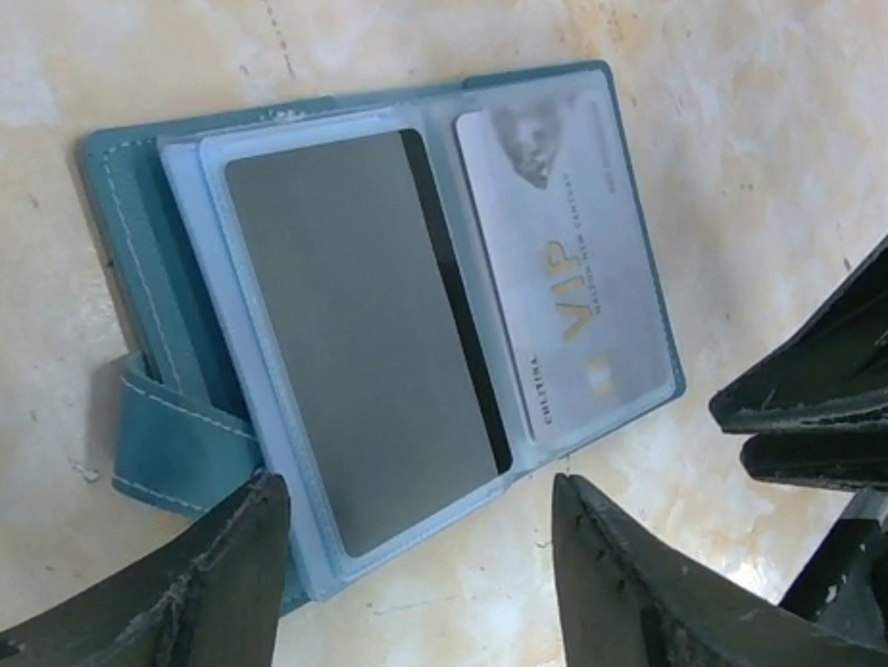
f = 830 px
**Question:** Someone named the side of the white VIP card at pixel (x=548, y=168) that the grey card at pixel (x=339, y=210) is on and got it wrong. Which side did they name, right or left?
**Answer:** Right

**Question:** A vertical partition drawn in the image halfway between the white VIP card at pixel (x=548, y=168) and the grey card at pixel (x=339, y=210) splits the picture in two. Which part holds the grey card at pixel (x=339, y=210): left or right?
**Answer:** Left

